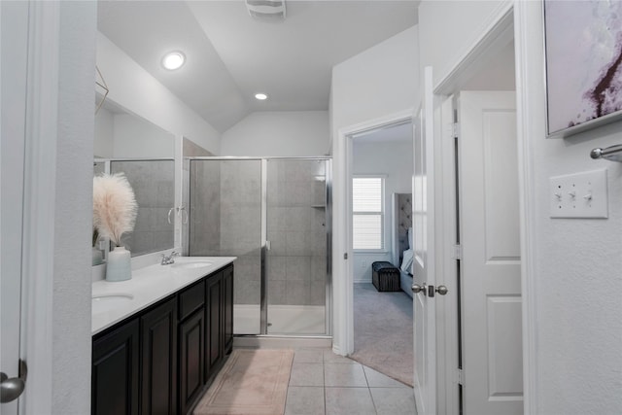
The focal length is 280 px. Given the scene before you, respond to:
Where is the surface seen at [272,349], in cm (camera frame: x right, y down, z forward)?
(-38, 141, 274)

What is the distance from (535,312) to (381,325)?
2647 mm

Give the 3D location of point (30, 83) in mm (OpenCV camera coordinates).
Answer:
(-573, -254, 563)

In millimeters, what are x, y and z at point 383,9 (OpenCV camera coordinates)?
(512, -1403, 1952)

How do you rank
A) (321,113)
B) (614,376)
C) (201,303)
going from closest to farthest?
1. (614,376)
2. (201,303)
3. (321,113)

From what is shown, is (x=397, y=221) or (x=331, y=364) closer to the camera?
(x=331, y=364)

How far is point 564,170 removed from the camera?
2.44 feet

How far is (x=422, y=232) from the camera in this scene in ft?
4.82

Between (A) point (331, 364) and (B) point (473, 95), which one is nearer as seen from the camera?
(B) point (473, 95)

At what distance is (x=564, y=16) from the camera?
0.69m

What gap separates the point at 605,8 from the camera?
23.5 inches

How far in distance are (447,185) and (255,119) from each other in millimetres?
2994

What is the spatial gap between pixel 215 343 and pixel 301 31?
253 cm

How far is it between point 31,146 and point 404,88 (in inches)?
88.1

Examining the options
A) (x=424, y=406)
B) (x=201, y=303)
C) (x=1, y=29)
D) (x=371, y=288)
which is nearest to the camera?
(x=1, y=29)

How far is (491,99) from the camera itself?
1.60 m

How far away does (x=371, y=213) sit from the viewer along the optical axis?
526 centimetres

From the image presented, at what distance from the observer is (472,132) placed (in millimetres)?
1598

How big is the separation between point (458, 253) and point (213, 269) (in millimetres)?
1664

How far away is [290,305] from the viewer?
3.35m

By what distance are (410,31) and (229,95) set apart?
1.96 m

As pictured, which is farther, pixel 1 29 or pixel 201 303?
pixel 201 303

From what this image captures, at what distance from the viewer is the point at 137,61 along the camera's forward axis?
202 centimetres
